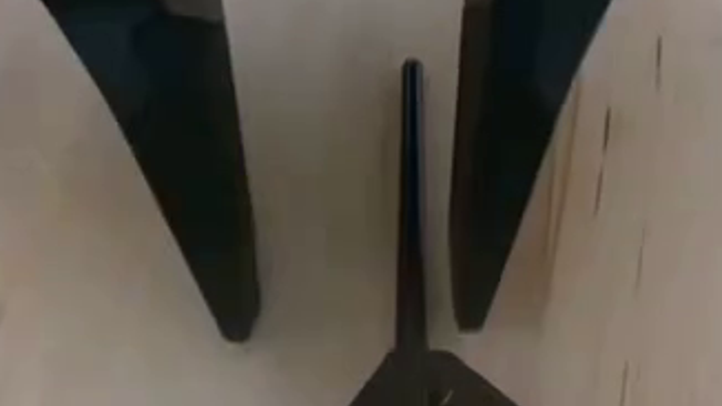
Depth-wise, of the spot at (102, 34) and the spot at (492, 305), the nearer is the spot at (102, 34).
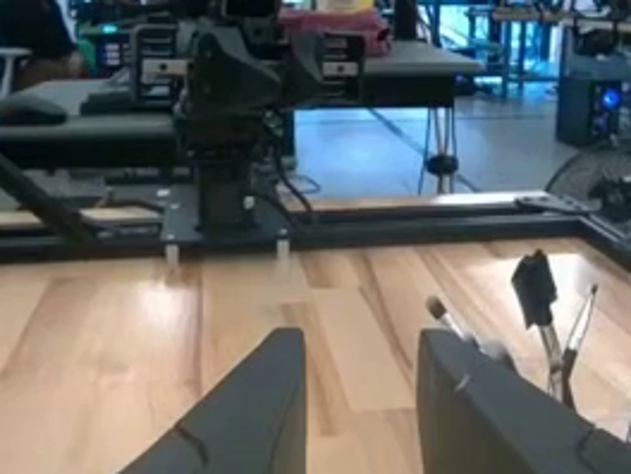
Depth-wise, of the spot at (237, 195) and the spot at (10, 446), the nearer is the spot at (10, 446).
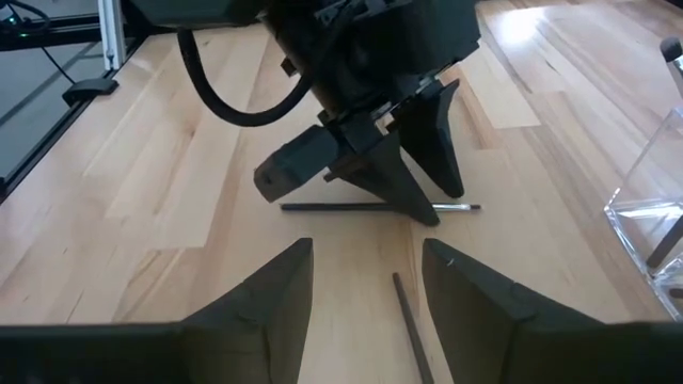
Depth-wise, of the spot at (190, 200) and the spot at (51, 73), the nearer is the spot at (190, 200).
